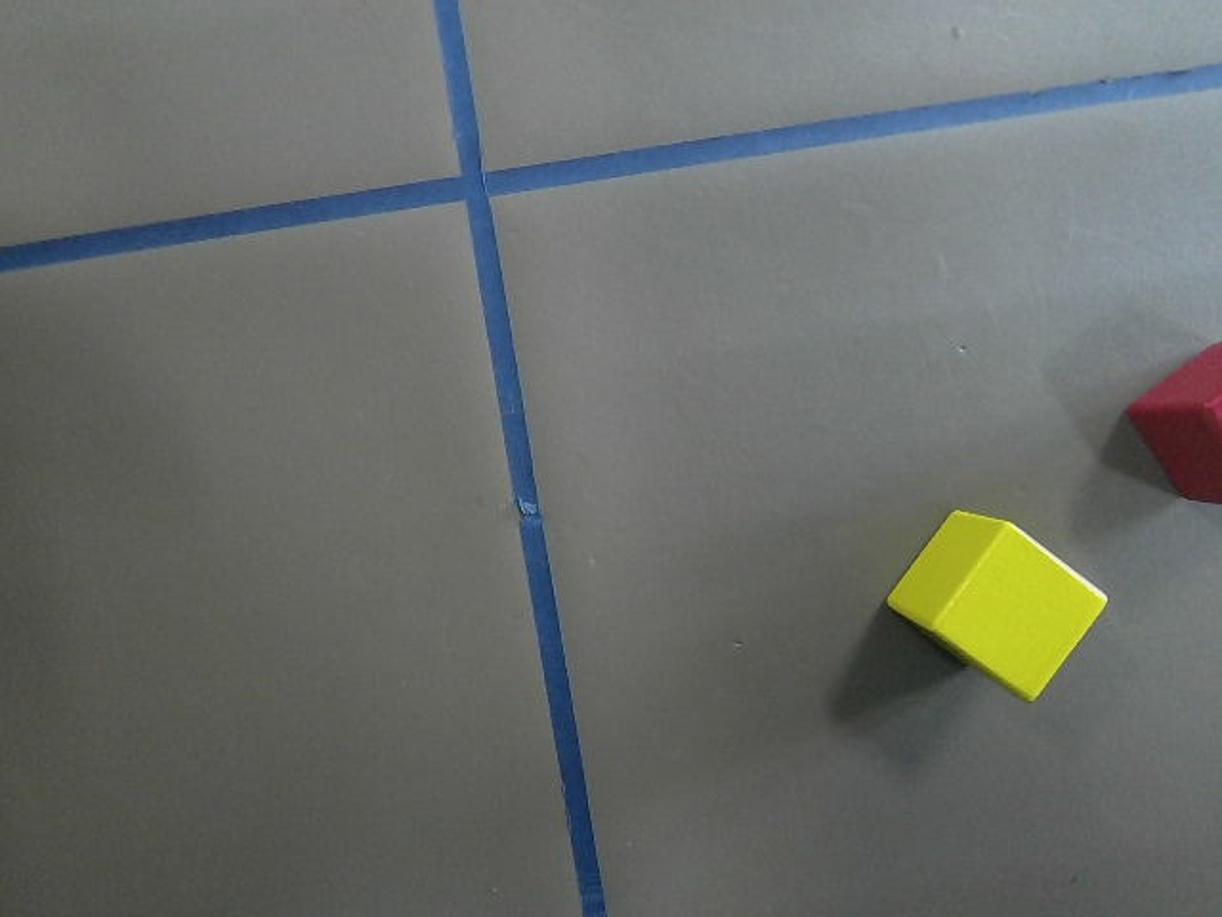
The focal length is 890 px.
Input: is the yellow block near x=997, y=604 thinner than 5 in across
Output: yes
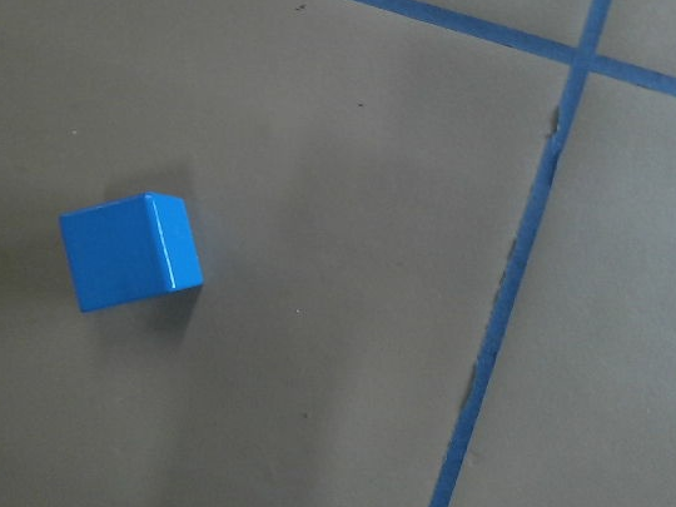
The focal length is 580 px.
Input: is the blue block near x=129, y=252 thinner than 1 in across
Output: no
